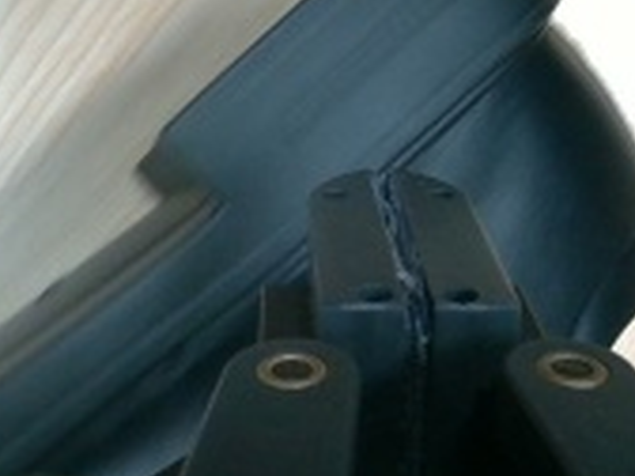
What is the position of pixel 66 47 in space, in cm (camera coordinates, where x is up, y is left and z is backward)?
(4.7, 6.2, -20.3)

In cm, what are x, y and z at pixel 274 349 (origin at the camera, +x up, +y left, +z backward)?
(-1.1, 0.4, -8.0)

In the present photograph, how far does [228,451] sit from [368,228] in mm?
42

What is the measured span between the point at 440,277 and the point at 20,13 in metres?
0.15

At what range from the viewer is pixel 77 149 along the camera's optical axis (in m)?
0.20

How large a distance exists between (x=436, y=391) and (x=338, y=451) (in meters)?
0.02

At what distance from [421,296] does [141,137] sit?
0.14 m

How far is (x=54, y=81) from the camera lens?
0.20m

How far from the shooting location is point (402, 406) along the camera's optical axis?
0.09 metres

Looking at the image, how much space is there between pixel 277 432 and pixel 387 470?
24 mm

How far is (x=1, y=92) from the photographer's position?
0.20 meters

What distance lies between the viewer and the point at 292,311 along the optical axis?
95 mm

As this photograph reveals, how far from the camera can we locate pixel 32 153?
20.2 cm

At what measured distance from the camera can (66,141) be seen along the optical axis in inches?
8.02

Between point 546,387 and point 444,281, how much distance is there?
0.02m

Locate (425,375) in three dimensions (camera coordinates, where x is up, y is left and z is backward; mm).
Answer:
(-14, -11, -85)

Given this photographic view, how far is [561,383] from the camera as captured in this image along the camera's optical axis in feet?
0.25

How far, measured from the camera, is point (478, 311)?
8.2 cm
